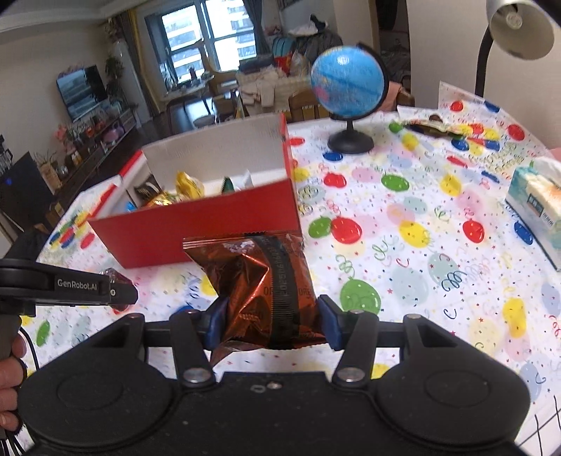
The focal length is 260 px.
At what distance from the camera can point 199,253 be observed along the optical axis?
0.143 meters

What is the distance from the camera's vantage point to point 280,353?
24.0 cm

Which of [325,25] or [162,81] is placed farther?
[162,81]

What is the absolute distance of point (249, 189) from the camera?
0.838 ft

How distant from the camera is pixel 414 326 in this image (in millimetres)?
79

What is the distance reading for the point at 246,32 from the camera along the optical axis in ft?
11.639

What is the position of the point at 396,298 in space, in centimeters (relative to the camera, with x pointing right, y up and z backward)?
(13.0, -6.3, -25.5)

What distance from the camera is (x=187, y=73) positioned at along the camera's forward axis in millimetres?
3816

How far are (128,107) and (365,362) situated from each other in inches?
193.51

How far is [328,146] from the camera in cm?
50.1

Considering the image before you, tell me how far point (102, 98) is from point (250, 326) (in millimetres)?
4607

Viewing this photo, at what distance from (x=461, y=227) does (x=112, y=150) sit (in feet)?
12.636

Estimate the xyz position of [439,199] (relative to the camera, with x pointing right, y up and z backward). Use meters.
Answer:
(0.253, 0.063, -0.344)

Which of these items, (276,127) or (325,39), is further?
(325,39)

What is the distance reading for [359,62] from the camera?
346 mm

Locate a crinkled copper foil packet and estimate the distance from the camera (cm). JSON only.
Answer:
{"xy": [258, 281], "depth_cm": 12.7}

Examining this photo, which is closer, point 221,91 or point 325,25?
point 325,25

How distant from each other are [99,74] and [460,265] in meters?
4.845
